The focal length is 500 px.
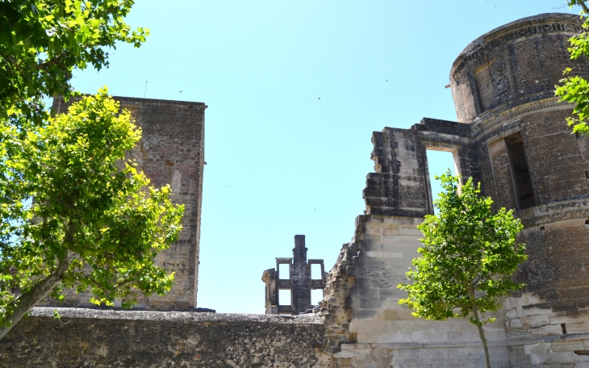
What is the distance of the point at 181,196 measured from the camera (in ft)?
51.8

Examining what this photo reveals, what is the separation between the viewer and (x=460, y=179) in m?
12.9

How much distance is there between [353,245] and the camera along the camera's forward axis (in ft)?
36.2

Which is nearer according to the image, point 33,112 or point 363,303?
point 33,112

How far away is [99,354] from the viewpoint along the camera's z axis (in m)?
8.24

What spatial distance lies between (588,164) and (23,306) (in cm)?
1163

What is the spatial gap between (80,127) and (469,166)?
9573mm

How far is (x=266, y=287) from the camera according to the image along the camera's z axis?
29.3 metres

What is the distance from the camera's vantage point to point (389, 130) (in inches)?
495

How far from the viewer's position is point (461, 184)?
12891 mm

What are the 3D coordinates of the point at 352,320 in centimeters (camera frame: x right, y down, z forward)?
(119, 278, 1019)

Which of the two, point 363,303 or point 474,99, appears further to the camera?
point 474,99

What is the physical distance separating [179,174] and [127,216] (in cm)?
869

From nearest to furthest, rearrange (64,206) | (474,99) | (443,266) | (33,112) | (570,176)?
(33,112) → (64,206) → (443,266) → (570,176) → (474,99)

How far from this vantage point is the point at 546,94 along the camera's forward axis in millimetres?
12078

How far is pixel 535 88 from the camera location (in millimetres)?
12367

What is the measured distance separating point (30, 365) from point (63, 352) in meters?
0.50

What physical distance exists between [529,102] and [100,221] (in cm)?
1019

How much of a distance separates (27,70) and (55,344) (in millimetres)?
4845

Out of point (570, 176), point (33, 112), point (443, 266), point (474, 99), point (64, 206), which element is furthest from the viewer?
point (474, 99)

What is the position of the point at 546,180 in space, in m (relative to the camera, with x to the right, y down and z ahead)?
(5.83, -0.08, 11.59)

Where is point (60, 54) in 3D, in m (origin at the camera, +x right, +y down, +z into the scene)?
(-2.92, -1.61, 6.24)

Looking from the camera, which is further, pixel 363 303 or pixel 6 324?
pixel 363 303
